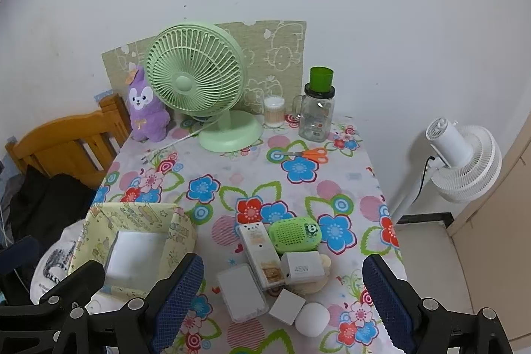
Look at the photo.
Operator: The white case at (260, 252) from the green lid at (320, 76), distance?
A: 378 millimeters
B: 563 millimeters
Robot: A
Operator: Would you mind estimating how wide the white case at (260, 252) is?
A: 29 millimeters
B: 18 millimeters
C: 47 millimeters
Robot: C
Operator: From where this photo was taken, how far away is the green lid?
A: 447 millimeters
B: 249 millimeters
Robot: A
Operator: How far does the purple plush lie from the point of view of this shot?
A: 523 millimeters
B: 301 millimeters
Robot: A
Operator: i need the depth for the white case at (260, 252)
A: 363 millimeters
B: 170 millimeters
Robot: A
